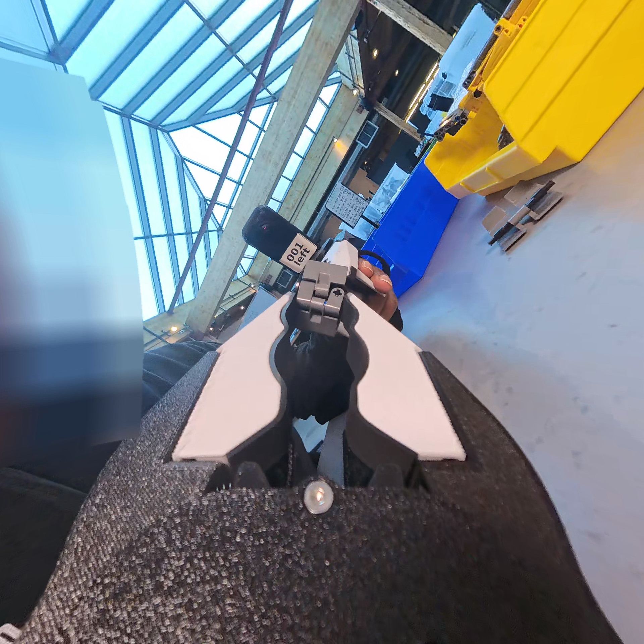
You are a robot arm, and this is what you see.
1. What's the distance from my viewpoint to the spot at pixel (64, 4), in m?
About 3.007 m
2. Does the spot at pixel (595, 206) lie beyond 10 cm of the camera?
Yes
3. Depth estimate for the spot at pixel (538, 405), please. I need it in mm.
About 130 mm
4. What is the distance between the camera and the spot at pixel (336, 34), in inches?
About 162.6 in
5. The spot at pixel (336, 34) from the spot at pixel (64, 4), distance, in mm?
About 3404 mm
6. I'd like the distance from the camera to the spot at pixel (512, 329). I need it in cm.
About 17.8 cm
